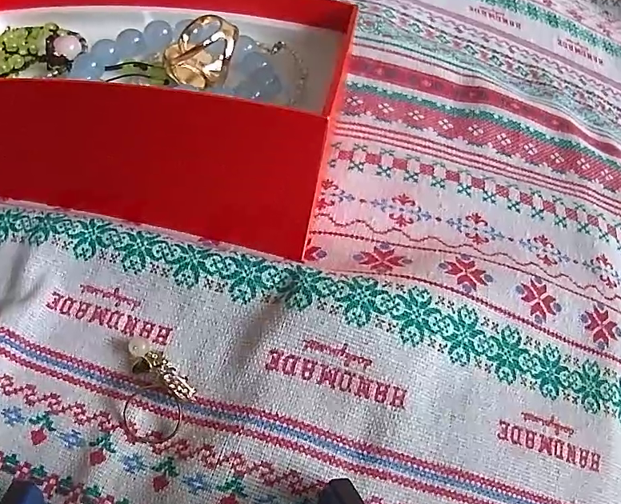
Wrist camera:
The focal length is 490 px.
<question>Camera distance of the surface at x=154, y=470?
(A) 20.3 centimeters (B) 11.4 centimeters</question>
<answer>B</answer>
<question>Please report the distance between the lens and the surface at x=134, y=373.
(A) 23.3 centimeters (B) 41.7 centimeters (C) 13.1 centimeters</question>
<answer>C</answer>
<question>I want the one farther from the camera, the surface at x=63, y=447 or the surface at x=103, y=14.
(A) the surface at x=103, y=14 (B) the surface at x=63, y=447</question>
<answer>A</answer>
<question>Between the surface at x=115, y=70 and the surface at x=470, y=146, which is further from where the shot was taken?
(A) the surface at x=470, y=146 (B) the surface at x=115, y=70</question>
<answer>A</answer>
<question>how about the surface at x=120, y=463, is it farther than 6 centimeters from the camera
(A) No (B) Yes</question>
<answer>B</answer>
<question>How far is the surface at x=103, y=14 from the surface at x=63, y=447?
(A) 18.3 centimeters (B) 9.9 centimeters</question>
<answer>A</answer>
